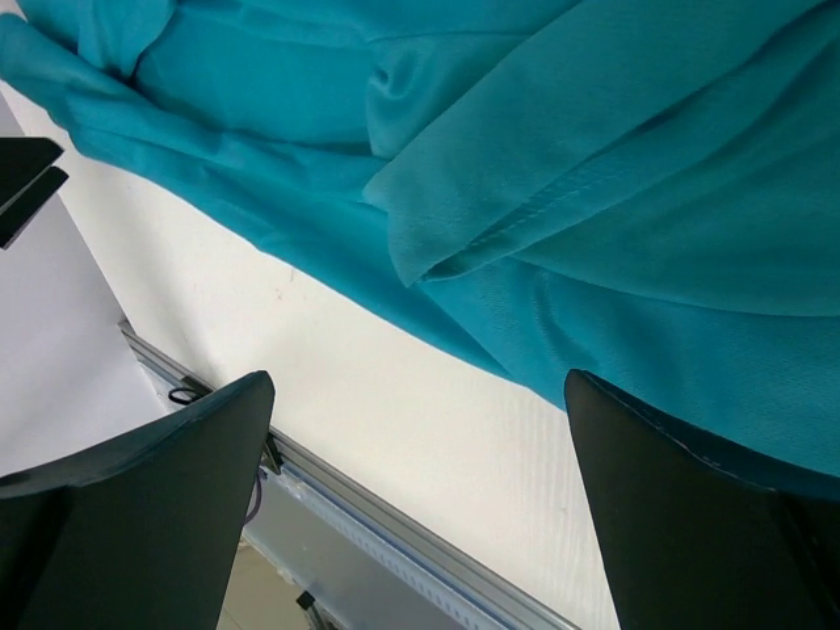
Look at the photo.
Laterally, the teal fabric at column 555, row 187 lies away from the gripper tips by 5 cm right.
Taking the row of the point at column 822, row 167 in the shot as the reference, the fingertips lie below it.
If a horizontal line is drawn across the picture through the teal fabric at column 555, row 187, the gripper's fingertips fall below it.
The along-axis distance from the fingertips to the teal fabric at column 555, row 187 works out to 6 cm.
